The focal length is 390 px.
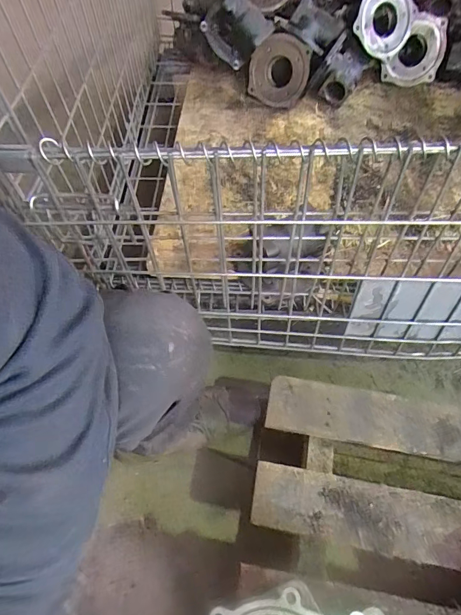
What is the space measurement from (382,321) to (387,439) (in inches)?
7.33

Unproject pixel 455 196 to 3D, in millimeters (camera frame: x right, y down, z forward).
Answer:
(485, -239, 849)

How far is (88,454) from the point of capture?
0.281 meters

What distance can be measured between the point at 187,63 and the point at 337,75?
18.98 inches

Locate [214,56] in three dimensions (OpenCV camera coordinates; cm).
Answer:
(-4.4, -70.3, 111.5)

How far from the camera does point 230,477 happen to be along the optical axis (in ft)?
2.321

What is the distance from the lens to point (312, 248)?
2.212 ft

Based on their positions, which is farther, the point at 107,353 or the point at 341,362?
the point at 341,362

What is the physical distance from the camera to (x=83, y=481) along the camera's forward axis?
28.0cm

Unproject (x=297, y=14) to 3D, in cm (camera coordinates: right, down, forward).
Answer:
(15.4, -67.5, 92.0)

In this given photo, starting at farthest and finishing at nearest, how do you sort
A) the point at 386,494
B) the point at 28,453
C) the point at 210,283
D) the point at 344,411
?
the point at 210,283, the point at 344,411, the point at 386,494, the point at 28,453

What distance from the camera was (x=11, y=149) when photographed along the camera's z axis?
43.2 centimetres

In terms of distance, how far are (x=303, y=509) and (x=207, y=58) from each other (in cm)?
117.9

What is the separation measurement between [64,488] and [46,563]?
0.052m

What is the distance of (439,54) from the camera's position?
3.210 feet

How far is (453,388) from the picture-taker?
2.554 feet

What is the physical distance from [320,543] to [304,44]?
1018mm

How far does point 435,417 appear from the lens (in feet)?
2.078

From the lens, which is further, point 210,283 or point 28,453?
point 210,283

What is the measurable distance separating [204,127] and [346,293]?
0.661m

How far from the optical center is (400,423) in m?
0.631

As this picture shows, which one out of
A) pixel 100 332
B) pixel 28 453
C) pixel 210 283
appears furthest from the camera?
pixel 210 283

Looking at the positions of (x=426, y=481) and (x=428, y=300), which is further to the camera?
(x=426, y=481)
